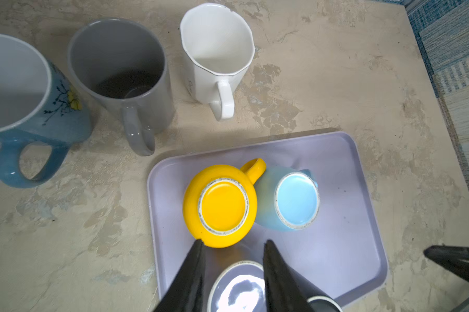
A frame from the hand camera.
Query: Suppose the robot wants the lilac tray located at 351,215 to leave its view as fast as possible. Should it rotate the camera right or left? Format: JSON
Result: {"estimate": "left"}
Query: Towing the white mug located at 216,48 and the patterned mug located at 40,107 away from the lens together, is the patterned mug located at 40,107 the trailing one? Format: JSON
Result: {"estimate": "yes"}
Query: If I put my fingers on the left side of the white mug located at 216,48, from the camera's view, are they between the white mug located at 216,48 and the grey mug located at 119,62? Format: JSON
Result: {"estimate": "yes"}
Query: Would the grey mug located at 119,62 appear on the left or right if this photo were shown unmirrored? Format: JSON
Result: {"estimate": "left"}
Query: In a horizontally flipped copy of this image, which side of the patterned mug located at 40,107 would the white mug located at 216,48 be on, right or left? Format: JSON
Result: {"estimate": "left"}
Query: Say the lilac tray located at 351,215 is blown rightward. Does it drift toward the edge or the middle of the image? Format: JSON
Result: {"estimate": "the edge"}
